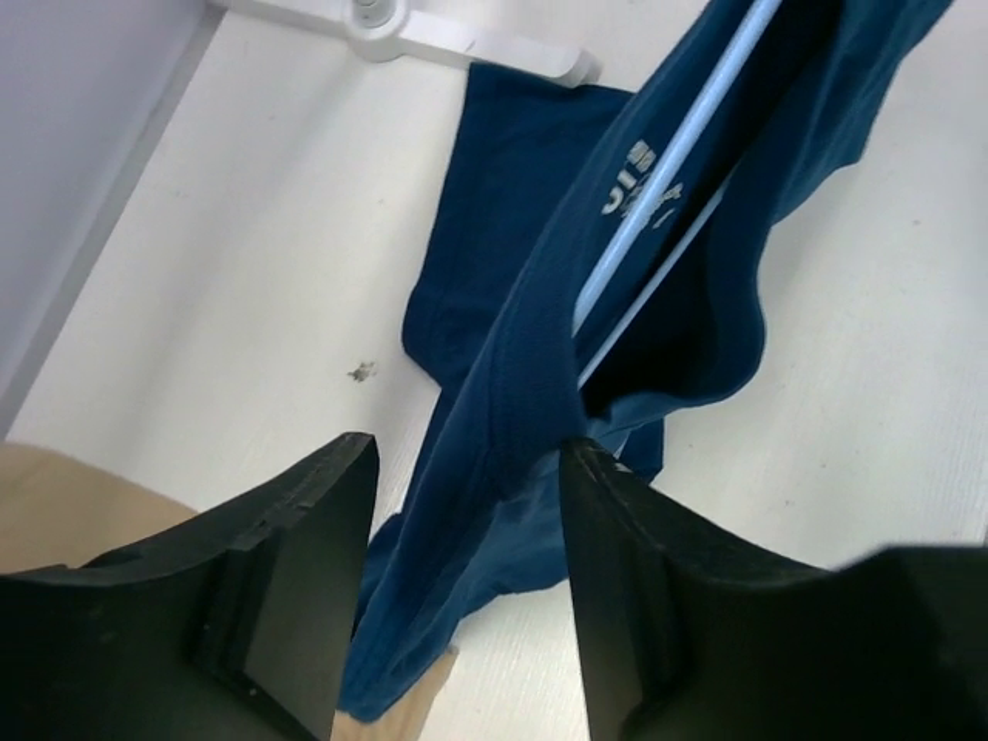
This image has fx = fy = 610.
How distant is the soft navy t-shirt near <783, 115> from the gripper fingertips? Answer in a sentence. Distance is 5.1 inches.
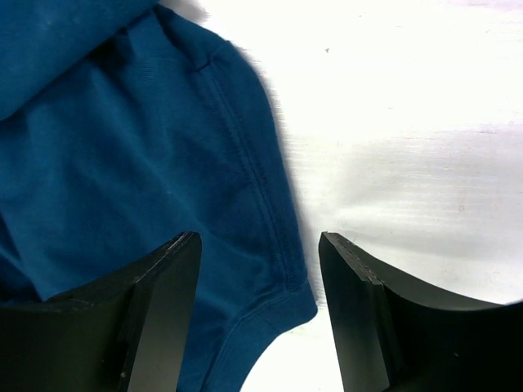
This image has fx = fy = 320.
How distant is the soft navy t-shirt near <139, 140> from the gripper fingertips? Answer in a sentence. Distance is 2.8 inches.
